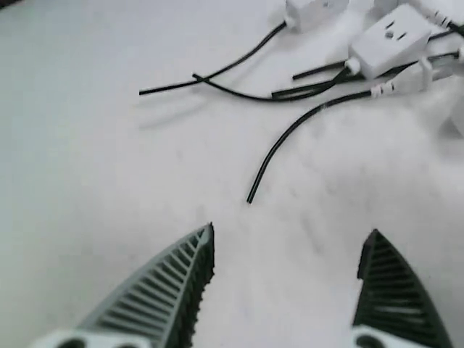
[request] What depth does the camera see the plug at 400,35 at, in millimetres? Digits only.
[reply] 202
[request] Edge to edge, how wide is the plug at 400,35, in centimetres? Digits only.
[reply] 2.9
